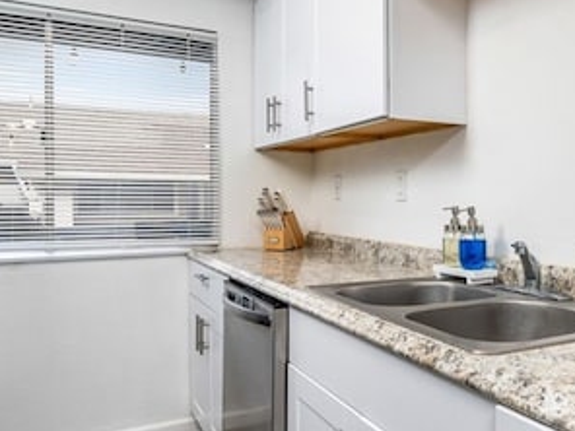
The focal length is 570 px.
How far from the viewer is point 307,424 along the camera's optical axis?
1.56 m

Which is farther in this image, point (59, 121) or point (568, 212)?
point (59, 121)

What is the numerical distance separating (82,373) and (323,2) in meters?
2.00

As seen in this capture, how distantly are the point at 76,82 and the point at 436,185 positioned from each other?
1816mm

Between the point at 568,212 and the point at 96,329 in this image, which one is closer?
the point at 568,212

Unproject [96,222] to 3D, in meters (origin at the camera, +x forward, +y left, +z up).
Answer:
(2.96, 0.87, -0.03)

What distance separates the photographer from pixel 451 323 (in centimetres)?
144

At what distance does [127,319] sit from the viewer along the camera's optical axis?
2.96 m

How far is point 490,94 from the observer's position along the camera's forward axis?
177cm

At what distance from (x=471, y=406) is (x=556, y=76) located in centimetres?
103

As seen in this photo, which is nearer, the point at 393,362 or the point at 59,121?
the point at 393,362

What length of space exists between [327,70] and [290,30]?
1.60 feet

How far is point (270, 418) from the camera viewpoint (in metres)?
1.71

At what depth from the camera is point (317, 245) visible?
3.01 metres

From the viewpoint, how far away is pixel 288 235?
9.65ft

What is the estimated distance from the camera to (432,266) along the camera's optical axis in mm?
1989

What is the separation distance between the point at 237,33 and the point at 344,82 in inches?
50.2

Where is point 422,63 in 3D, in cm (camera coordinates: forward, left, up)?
(183, -45, 51)

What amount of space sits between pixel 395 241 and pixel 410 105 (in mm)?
676

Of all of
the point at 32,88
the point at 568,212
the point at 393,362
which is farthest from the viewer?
the point at 32,88

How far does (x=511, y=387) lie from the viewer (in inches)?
31.6

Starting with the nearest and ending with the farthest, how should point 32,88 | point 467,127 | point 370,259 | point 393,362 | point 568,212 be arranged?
point 393,362
point 568,212
point 467,127
point 370,259
point 32,88

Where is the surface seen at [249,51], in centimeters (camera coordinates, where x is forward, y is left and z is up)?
(315, 18, 89)
